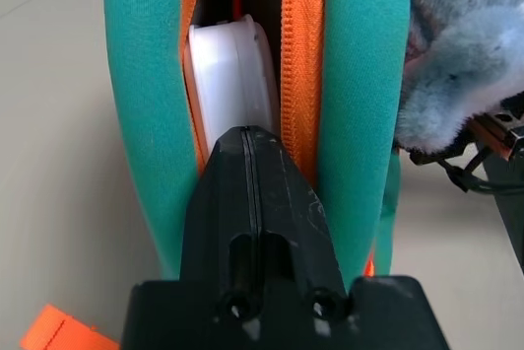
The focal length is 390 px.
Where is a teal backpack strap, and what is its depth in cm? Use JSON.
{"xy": [367, 3], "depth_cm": 9.4}
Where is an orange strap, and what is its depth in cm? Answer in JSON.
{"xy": [56, 336], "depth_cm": 21.4}
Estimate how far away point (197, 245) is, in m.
0.080
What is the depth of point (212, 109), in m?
0.114
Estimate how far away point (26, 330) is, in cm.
21.3
